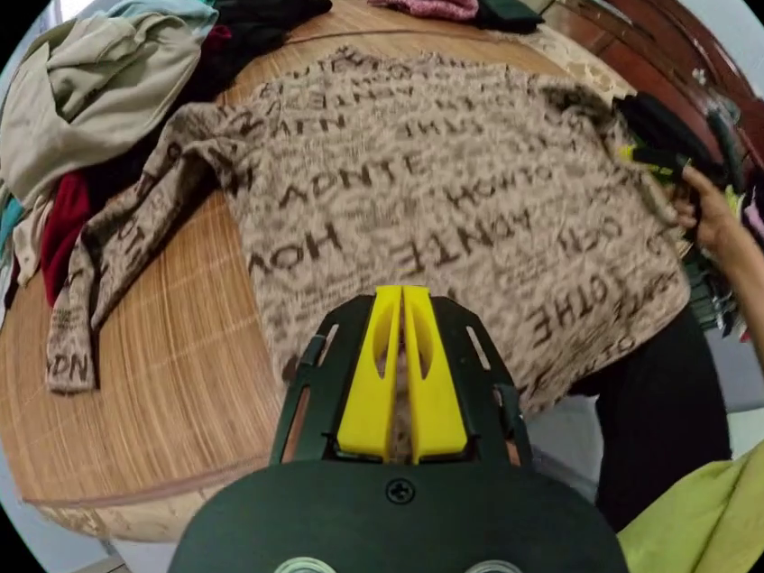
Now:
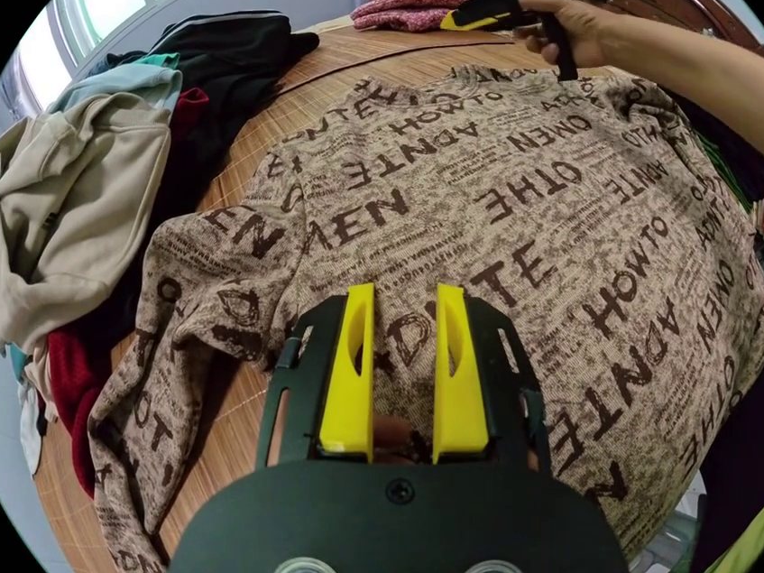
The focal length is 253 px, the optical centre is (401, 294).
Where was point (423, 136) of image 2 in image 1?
[371, 90]
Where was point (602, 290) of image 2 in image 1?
[459, 187]
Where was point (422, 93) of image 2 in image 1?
[384, 62]
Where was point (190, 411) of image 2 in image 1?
[170, 207]
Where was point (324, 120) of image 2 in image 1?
[308, 67]
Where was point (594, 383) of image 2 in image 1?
[434, 233]
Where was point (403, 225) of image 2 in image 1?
[336, 132]
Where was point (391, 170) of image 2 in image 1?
[343, 106]
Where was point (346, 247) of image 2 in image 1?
[297, 137]
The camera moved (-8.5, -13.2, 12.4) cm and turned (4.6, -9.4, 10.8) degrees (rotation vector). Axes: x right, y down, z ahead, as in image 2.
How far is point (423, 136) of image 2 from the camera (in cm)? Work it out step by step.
Match in image 1: (371, 90)
Lens distortion: too large to triangulate
Depth ≈ 30.0 cm
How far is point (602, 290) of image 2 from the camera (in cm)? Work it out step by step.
Match in image 1: (459, 187)
Lens distortion: too large to triangulate
Depth ≈ 19.5 cm
